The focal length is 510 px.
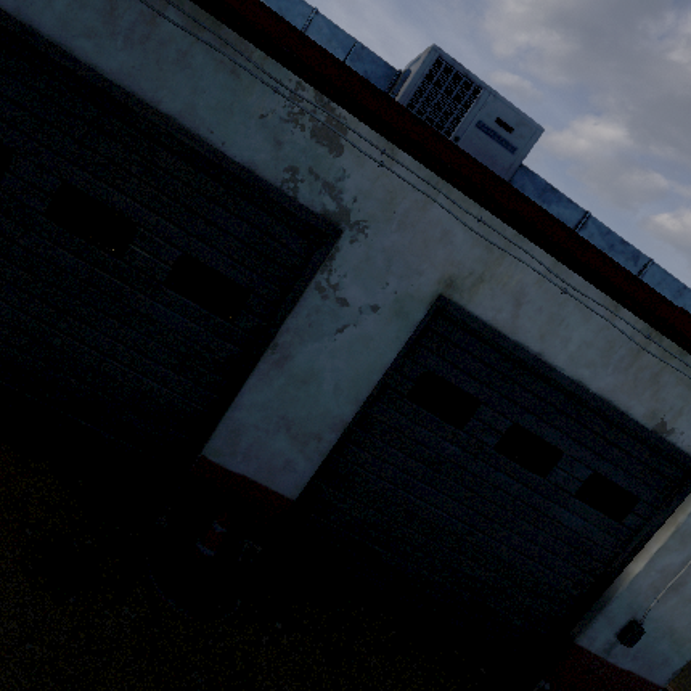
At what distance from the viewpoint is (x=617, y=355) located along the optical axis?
4947 mm

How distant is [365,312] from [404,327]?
14.7 inches

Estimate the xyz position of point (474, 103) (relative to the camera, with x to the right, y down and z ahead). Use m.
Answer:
(1.25, -2.37, 4.89)

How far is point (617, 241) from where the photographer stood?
590 centimetres

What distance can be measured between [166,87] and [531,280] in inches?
134

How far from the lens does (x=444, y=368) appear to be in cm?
494

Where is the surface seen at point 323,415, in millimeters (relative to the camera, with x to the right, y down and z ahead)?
(-206, 616, 4740)

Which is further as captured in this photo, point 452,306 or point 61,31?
point 452,306

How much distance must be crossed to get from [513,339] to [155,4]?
3976mm

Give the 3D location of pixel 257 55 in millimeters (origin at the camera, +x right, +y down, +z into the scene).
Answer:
(-661, -2193, 3672)

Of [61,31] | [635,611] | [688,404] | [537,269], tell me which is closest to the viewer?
[61,31]

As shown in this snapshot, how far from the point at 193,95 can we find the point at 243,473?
3.27 m

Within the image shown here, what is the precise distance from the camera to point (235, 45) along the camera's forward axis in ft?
11.9

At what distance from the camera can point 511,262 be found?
4.50m

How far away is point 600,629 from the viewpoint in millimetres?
6035

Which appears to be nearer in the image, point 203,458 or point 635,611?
point 203,458

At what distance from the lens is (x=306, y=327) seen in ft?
14.5

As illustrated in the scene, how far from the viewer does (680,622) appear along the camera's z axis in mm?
6161

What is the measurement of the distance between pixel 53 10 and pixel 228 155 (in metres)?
1.56

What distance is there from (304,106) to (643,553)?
18.7 ft

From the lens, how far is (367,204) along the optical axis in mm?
4160

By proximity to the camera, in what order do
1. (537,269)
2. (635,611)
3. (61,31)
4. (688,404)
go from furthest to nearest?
(635,611) → (688,404) → (537,269) → (61,31)

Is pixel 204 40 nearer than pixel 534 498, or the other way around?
pixel 204 40
